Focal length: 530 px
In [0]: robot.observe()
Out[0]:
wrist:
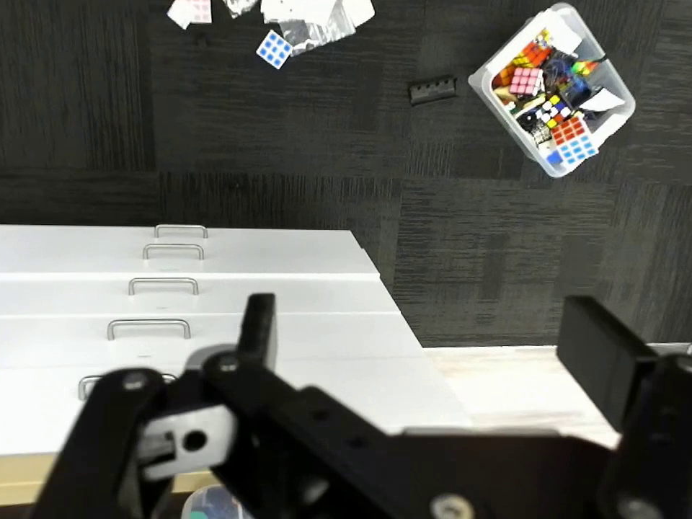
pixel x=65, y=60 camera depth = 43.7 in
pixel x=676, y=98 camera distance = 55.7 in
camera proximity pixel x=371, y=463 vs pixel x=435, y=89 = pixel x=371, y=463
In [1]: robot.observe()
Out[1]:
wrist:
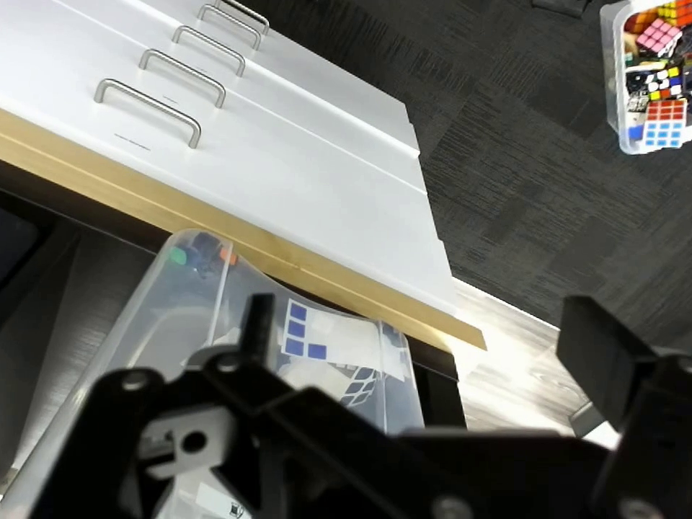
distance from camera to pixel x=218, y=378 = 4.3 in
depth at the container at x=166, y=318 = 13.5 in
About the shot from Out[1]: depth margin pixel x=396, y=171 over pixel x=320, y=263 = 12.5 in
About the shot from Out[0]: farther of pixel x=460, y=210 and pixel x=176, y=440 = pixel x=460, y=210
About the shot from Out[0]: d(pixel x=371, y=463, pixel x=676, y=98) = 64.8 in
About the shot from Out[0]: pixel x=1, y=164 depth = 45.7 in
